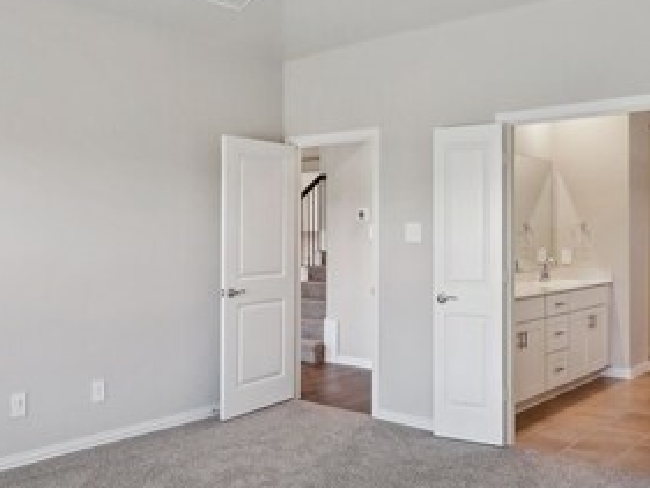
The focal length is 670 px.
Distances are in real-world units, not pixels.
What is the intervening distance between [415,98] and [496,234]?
45.6 inches

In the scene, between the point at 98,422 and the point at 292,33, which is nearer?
the point at 98,422

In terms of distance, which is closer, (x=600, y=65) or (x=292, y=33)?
(x=600, y=65)

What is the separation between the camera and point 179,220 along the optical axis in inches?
185

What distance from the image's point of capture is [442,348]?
4.42 meters

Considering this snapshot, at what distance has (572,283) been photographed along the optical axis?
5670 mm

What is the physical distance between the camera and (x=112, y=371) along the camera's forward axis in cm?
428

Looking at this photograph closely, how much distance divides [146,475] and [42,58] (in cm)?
250

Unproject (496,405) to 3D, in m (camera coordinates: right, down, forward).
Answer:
(1.08, 1.02, 4.19)

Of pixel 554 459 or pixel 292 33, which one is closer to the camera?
pixel 554 459

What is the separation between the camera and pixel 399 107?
187 inches

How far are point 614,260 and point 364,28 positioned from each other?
3323mm

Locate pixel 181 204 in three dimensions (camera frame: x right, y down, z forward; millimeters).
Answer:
(-1018, -276, 4705)

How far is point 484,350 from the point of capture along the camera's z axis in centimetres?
425

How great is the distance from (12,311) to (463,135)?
2960 mm

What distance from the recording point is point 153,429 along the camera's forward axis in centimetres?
449

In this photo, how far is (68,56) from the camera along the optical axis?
408 centimetres

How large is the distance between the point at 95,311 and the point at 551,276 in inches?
165

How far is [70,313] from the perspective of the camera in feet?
13.4

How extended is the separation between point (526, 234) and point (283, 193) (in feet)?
7.67

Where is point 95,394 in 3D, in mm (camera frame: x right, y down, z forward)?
(-1459, 958, 4197)
